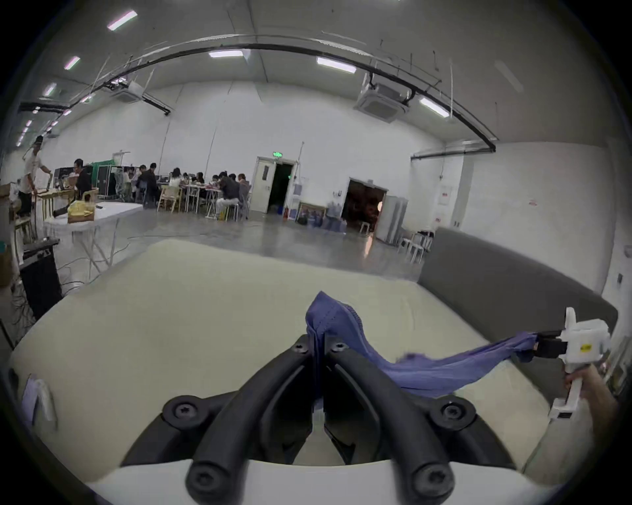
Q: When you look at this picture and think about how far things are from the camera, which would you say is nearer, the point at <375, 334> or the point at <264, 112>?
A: The point at <375, 334>, I think.
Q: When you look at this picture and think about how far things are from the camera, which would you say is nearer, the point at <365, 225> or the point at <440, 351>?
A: The point at <440, 351>, I think.
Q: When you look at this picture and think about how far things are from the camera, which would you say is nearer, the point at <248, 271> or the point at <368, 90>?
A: The point at <248, 271>, I think.
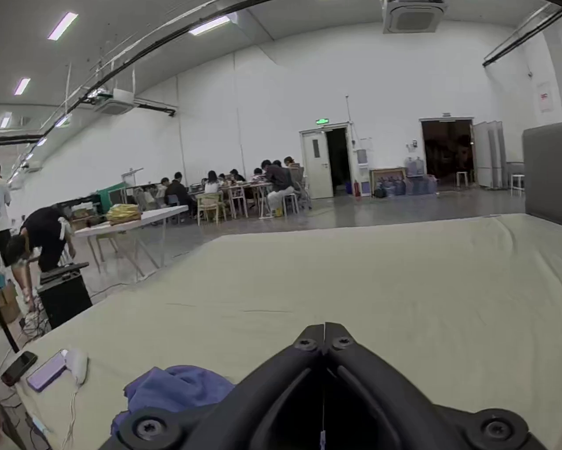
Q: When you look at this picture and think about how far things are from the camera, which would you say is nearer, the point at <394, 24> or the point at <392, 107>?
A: The point at <394, 24>, I think.
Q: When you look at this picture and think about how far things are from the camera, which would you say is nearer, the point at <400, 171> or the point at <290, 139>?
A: The point at <400, 171>, I think.
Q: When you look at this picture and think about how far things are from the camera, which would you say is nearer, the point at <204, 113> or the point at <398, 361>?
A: The point at <398, 361>, I think.
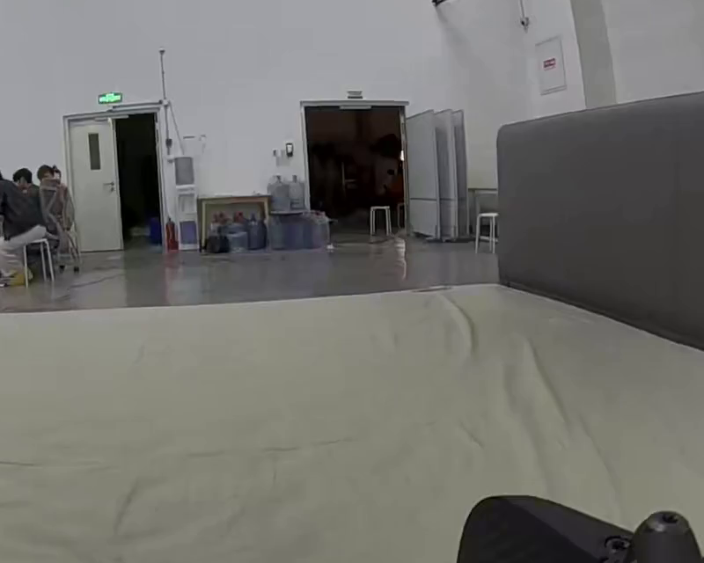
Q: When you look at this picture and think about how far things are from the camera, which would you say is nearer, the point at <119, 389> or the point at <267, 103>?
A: The point at <119, 389>, I think.
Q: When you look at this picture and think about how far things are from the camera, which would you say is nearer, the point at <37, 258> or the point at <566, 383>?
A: The point at <566, 383>, I think.
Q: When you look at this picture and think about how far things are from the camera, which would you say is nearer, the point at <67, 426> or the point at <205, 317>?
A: The point at <67, 426>, I think.
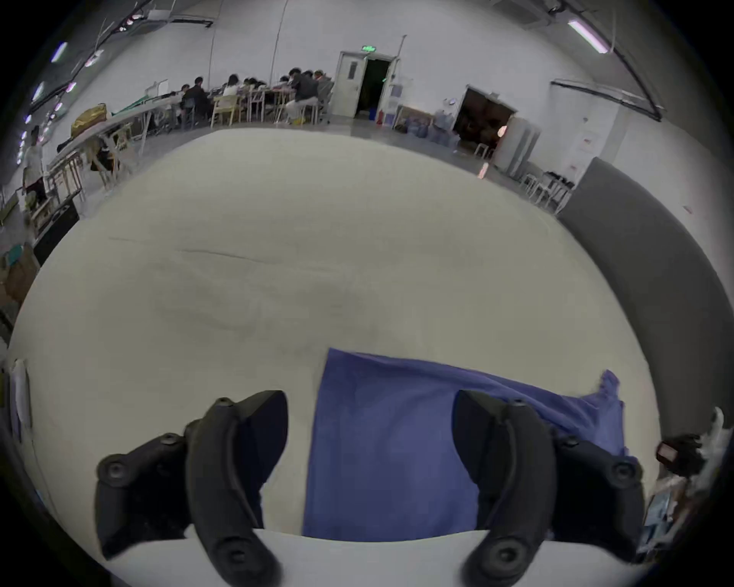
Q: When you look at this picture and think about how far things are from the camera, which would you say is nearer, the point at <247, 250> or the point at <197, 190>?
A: The point at <247, 250>, I think.
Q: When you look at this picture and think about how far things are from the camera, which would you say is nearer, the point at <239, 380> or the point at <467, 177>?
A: The point at <239, 380>, I think.
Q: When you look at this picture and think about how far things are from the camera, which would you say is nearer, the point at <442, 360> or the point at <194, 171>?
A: The point at <442, 360>, I think.
